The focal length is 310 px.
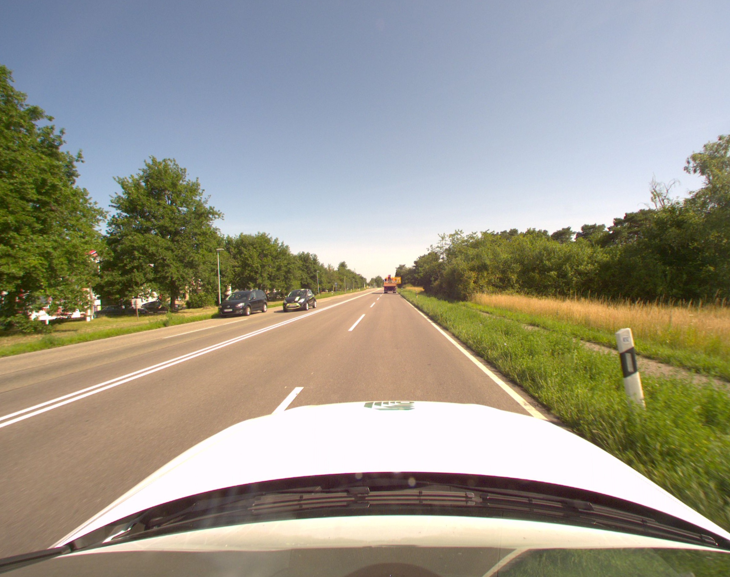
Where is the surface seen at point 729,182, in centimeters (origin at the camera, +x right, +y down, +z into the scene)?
(1999, -572, 1550)

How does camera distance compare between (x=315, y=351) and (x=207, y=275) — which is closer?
(x=315, y=351)

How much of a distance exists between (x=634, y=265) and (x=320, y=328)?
2006 centimetres

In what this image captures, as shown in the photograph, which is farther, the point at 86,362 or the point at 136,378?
the point at 86,362

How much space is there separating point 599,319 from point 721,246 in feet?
50.2

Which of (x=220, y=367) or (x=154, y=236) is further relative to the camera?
(x=154, y=236)

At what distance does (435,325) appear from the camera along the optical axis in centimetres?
1132

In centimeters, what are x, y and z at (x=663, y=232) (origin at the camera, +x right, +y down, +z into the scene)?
(1808, -330, 1739)

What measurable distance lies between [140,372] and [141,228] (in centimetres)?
2705

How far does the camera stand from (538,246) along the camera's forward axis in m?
24.5

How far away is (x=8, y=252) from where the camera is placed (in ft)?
46.0

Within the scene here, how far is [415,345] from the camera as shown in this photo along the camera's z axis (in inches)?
303

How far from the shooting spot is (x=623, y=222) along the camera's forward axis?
68.1 meters

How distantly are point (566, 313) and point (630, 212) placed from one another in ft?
265

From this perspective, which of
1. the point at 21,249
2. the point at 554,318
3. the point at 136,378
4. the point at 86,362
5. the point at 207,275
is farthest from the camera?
the point at 207,275

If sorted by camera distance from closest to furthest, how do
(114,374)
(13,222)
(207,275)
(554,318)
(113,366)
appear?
(114,374) → (113,366) → (554,318) → (13,222) → (207,275)

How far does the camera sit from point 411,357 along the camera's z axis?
647cm

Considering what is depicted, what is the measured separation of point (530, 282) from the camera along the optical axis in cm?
2290

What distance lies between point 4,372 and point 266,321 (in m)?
8.40

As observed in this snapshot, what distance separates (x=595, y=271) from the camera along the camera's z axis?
1908cm

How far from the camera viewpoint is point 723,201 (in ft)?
54.3

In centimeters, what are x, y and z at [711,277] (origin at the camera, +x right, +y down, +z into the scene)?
(1914, -61, 1575)

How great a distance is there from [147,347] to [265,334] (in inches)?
125
